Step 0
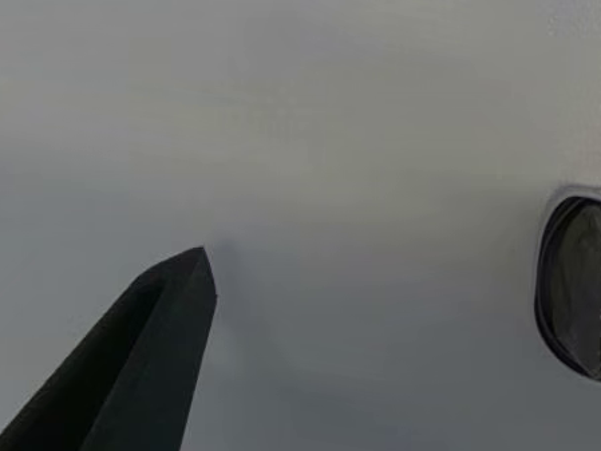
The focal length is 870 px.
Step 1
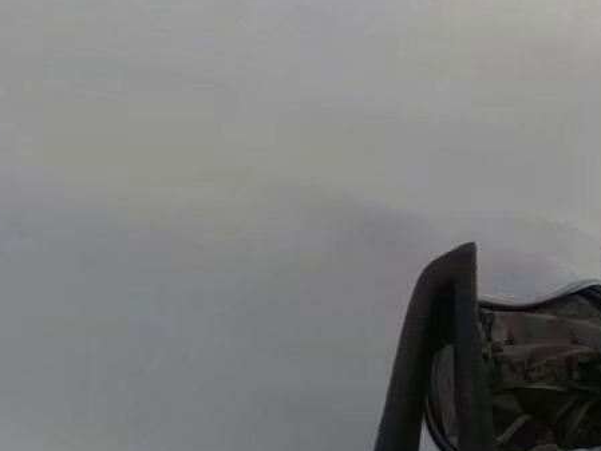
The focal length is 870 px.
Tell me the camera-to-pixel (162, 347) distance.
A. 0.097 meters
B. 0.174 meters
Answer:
B. 0.174 meters
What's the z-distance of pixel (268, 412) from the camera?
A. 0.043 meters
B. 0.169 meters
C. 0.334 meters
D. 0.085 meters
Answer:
B. 0.169 meters
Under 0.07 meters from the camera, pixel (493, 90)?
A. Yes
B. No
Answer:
B. No
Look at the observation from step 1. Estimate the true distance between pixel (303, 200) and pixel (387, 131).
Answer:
0.020 meters
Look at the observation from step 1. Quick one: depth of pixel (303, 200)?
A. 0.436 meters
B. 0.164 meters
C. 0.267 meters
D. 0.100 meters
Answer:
B. 0.164 meters
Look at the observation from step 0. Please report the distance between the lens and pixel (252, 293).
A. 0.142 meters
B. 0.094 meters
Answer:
A. 0.142 meters
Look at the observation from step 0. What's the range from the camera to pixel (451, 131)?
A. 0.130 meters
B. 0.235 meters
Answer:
A. 0.130 meters
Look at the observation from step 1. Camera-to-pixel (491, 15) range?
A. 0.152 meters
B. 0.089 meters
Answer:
A. 0.152 meters
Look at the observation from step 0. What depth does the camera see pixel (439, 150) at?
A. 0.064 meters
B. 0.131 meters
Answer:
B. 0.131 meters
